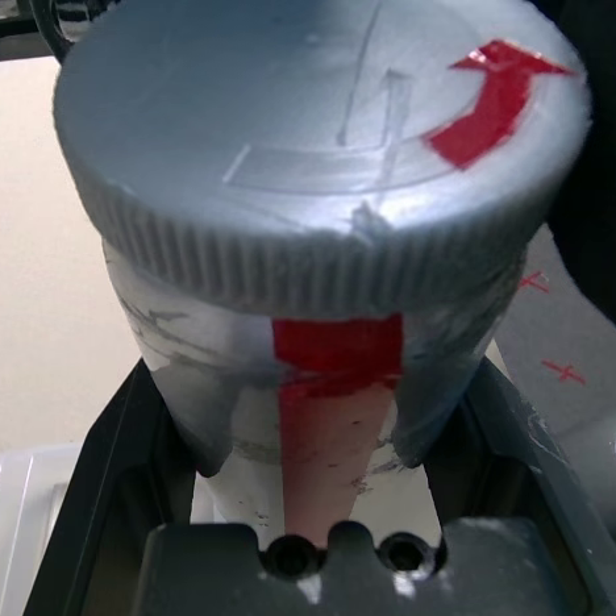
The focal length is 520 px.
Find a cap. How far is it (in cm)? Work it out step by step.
Position in the image: (312, 158)
Endpoints: (66, 159), (573, 159)
Apparent size = 573 - 66 = 507 px
Actual size ~ 4.9 cm
Depth = focal length * actual size / apparent size = 520 * 4.9 / 507 = 5.0 cm
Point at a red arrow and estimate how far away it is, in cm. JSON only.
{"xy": [462, 141], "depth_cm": 4.7}
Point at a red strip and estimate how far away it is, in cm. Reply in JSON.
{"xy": [336, 400], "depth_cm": 6.4}
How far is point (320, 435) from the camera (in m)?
0.070
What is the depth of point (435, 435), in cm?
8.7
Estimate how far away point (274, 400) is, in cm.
6.4
